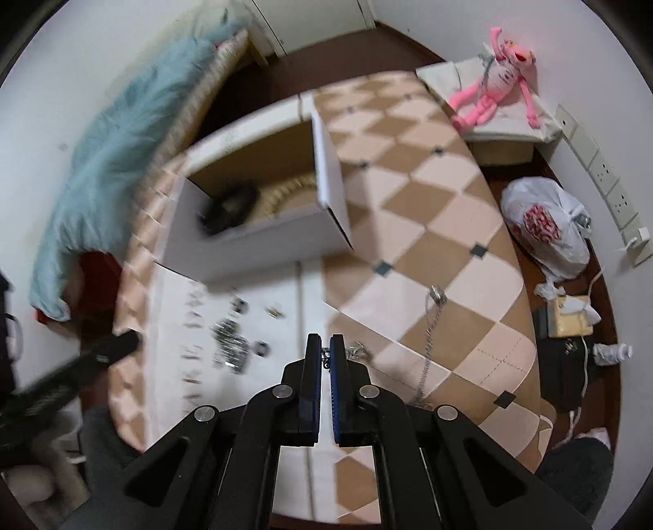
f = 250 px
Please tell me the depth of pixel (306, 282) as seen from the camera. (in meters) approximately 0.227m
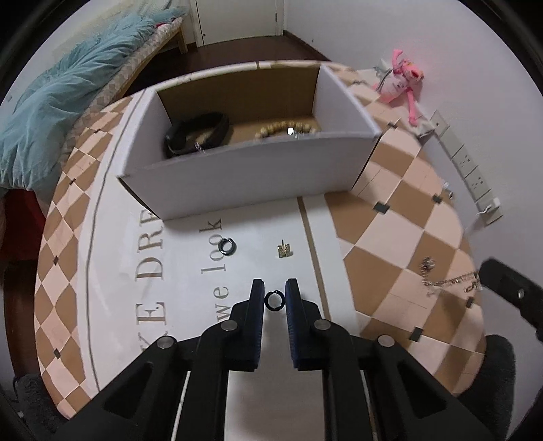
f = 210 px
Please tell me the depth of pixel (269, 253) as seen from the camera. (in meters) approximately 0.160m
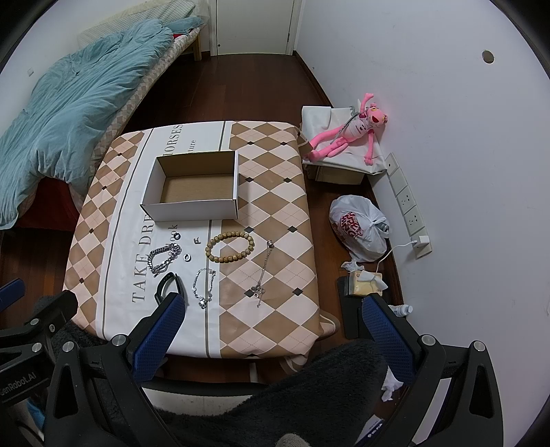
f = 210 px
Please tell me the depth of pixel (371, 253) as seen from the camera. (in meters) approximately 0.797m
